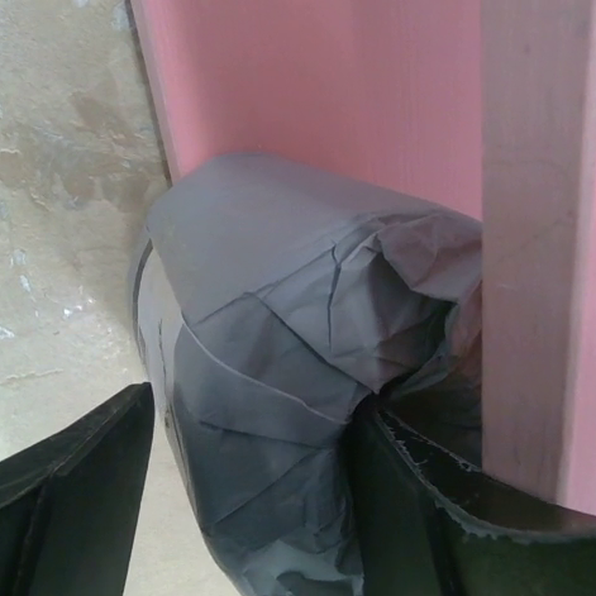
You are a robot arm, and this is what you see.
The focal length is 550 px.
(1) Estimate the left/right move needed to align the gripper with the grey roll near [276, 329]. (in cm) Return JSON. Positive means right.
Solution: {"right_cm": 0.8}
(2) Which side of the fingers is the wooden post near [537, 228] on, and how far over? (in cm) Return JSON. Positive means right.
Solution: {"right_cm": 3.9}
